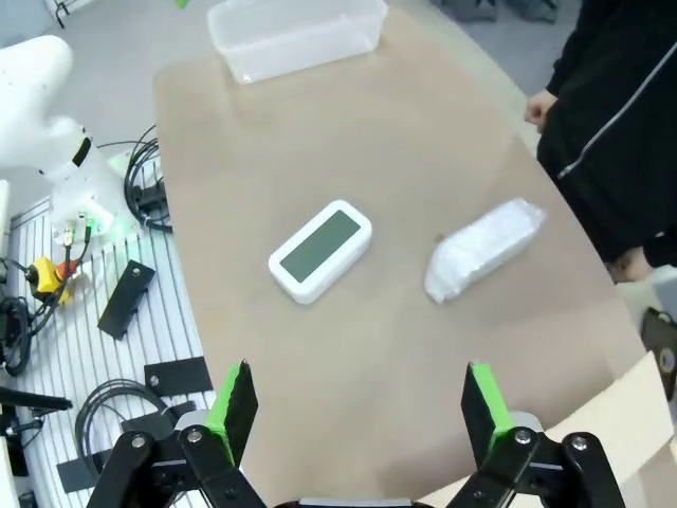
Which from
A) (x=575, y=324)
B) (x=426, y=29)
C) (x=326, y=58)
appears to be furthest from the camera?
(x=426, y=29)

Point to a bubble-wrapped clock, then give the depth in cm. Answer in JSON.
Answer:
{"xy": [483, 249], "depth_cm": 43.9}

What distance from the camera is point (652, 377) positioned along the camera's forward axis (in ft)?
1.066

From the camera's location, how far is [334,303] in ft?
1.636

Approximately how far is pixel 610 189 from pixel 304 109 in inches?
21.82

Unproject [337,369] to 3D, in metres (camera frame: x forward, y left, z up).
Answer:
(0.464, 0.001, -0.132)

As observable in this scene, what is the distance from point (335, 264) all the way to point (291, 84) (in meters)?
0.396

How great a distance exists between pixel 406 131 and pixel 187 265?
406 mm

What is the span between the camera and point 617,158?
0.495m

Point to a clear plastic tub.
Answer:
(297,35)

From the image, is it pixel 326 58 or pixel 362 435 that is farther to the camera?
pixel 326 58

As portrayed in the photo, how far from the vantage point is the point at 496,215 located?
1.494 feet

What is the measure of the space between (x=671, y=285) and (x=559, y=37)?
1864mm

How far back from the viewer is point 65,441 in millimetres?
545

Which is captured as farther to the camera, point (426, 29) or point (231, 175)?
point (426, 29)

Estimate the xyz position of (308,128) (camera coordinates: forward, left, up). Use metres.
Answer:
(0.615, 0.050, 0.224)

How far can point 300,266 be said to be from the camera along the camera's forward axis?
0.469 metres

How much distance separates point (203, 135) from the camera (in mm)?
619

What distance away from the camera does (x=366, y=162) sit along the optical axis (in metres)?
0.584
